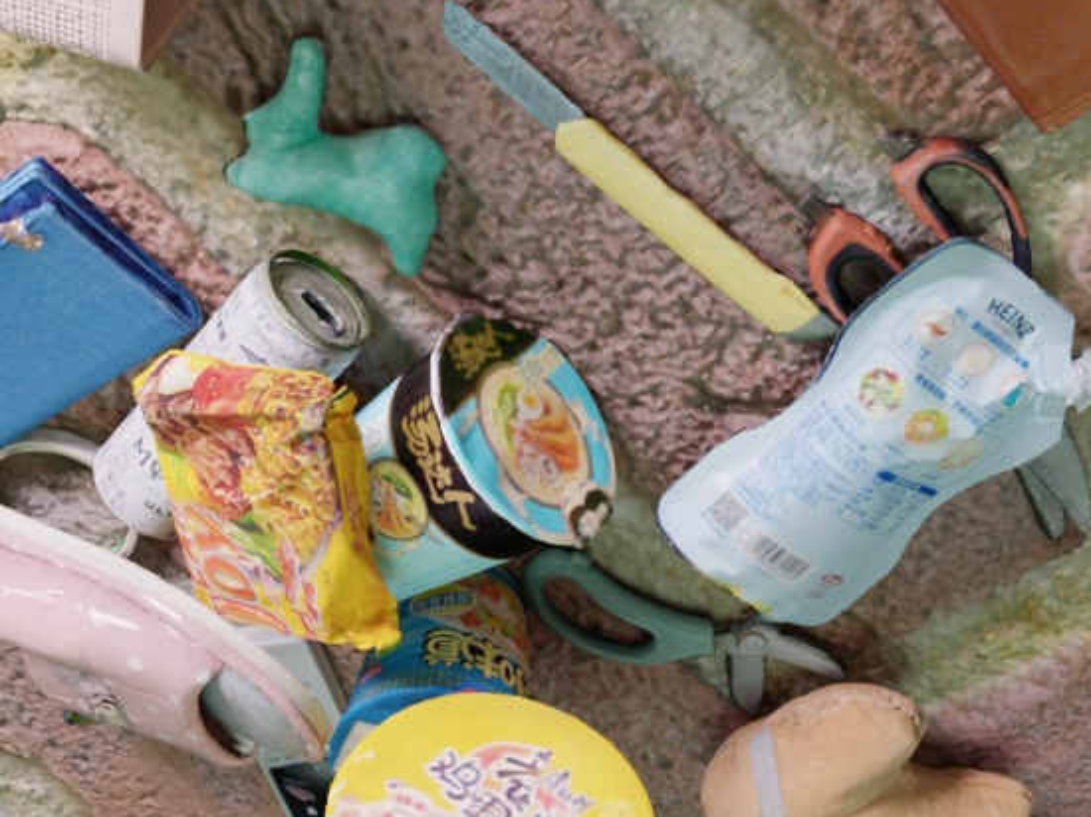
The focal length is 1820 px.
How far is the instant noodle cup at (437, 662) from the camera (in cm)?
86.8
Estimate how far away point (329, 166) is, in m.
0.732
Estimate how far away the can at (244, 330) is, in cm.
81.3
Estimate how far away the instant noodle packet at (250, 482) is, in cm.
76.3
